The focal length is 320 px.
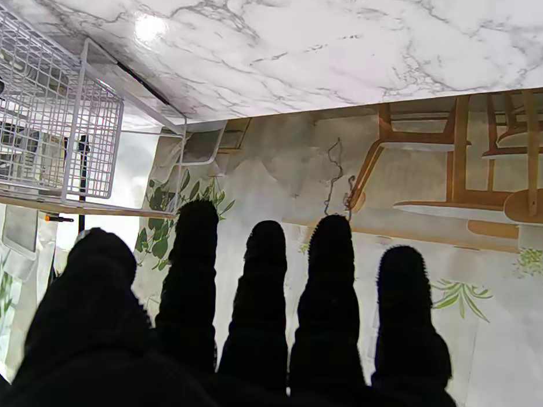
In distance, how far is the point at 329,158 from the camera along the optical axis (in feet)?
2.289

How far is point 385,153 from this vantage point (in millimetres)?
637

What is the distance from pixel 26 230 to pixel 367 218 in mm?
1649

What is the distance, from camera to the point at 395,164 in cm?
62.0

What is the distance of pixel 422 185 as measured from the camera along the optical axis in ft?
1.908

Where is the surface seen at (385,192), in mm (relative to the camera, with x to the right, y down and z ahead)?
(211, -20, 610)

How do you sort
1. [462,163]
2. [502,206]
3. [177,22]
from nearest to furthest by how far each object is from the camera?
[177,22], [502,206], [462,163]

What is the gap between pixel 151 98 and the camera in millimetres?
472

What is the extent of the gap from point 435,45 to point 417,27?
0.032m

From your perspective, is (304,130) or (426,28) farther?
(304,130)

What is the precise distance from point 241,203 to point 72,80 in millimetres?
491

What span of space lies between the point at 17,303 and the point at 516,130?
6.372 feet

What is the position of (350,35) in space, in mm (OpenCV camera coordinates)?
(65, -139, 274)

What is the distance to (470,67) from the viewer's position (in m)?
0.301

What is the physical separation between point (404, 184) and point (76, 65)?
53.6 cm

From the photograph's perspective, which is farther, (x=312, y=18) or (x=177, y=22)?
(x=177, y=22)

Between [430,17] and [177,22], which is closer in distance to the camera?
[430,17]

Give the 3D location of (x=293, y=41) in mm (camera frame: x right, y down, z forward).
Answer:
(19, -144, 291)

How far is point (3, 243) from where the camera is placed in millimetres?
1581

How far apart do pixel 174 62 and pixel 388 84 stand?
23.7cm

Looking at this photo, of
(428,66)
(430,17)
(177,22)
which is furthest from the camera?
(428,66)

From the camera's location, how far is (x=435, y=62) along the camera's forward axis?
298 mm

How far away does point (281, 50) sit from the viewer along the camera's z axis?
0.308m
